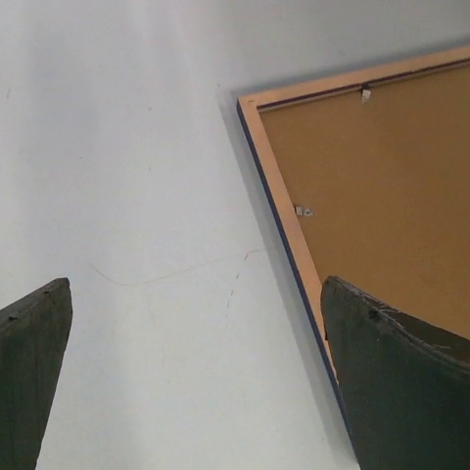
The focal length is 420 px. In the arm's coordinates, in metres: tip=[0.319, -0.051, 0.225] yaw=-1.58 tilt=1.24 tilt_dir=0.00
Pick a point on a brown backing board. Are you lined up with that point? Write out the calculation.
Brown backing board: pixel (449, 175)
Spot straight below the gripper: (209, 351)
Gap right in the image ≈ 0.228 m
Gap up in the image ≈ 0.156 m
Image right, in the arm's axes = (cos(yaw), sin(yaw)) = (cos(-1.58), sin(-1.58)) = (-0.009, -1.000)
Image up, in the arm's axes = (-sin(yaw), cos(yaw)) = (1.000, -0.009)
Move = gap right * image right + gap up * image up = 0.228 * (-0.009, -1.000) + 0.156 * (1.000, -0.009) = (0.154, -0.229) m
Goal = tip + move = (0.319, -0.051) + (0.154, -0.229) = (0.473, -0.280) m
Length of the move = sqrt(0.154^2 + (-0.229)^2) = 0.276 m
Lined up (within 0.02 m)? 0.276 >= 0.02, so no
